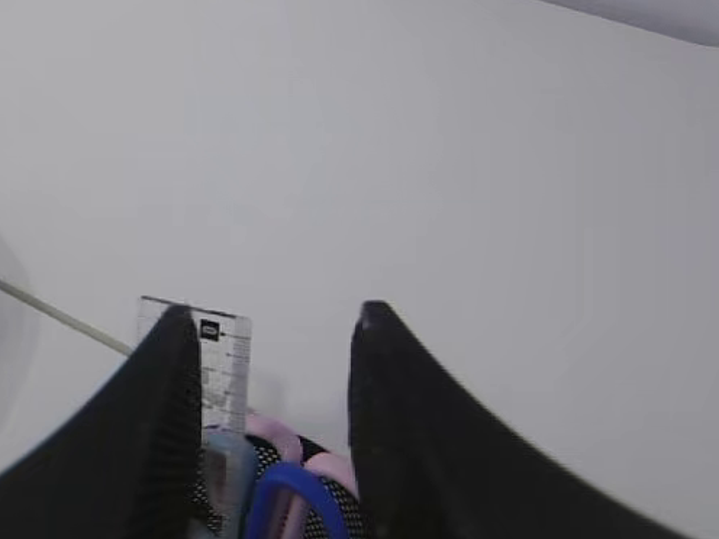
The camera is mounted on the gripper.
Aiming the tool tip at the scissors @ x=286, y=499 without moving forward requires 0.004 meters to the right and 0.075 meters down.
